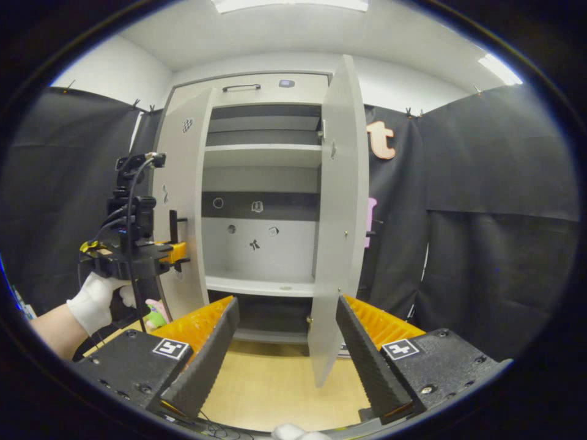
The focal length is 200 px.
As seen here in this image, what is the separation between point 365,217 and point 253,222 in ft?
1.476

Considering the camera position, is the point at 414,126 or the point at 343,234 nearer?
the point at 343,234

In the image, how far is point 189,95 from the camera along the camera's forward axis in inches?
12.07

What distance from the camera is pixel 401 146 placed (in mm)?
717

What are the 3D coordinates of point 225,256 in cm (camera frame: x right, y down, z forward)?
(-21.5, 13.0, 58.3)

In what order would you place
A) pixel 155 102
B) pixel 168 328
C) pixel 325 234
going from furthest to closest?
pixel 155 102 → pixel 325 234 → pixel 168 328

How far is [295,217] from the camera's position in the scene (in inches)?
23.10

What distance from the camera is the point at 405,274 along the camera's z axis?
75.2 centimetres

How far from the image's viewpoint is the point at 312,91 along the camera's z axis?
322mm

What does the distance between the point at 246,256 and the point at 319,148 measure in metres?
0.423

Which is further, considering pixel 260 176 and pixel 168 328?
pixel 260 176

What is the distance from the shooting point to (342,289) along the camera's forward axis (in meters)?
0.199

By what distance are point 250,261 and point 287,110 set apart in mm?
494

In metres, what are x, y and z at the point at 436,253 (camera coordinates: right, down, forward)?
(0.637, 0.161, 0.686)

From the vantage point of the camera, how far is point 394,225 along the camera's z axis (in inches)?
29.12

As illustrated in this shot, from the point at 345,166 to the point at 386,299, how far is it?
0.817 meters

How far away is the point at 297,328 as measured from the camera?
471 mm

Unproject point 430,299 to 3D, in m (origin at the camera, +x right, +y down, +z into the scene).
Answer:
(0.646, 0.410, 0.677)

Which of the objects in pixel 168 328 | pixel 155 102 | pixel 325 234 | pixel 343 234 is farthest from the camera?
pixel 155 102

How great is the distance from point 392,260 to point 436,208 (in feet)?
1.077

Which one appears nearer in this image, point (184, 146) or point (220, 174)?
point (184, 146)

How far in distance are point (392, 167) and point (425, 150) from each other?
24.3cm

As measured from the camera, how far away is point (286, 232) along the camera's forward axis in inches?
23.27
